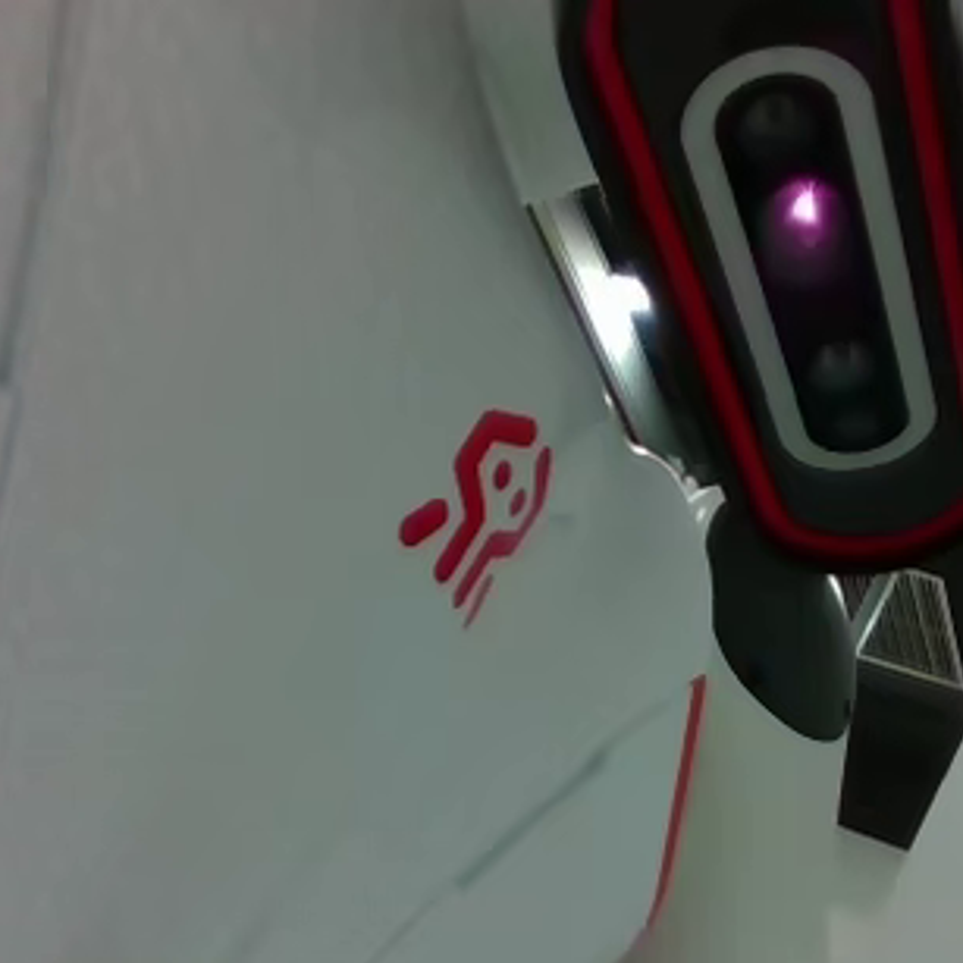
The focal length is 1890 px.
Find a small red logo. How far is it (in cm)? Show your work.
Location: (500, 465)
Endpoints: (434, 576), (531, 422)
Size in pixels = sqrt((531 - 434)^2 + (576 - 422)^2) = 182 px
Real size ≈ 2.6 cm
Distance = focal length * real size / size in pixels = 1890 * 2.6 / 182 = 27.0 cm
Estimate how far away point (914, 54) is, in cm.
23.3
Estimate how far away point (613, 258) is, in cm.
27.7
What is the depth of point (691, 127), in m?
0.241
